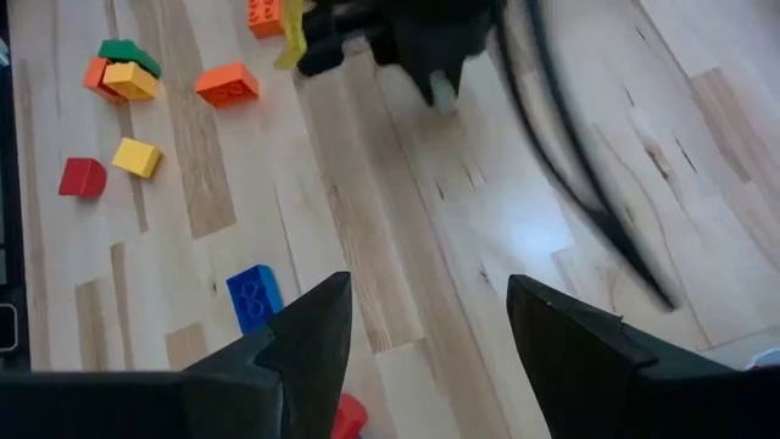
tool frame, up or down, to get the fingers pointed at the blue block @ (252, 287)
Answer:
down
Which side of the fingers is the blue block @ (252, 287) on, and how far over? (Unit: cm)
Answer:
left by 12.8 centimeters
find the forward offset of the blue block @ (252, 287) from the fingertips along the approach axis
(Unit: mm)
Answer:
187 millimeters
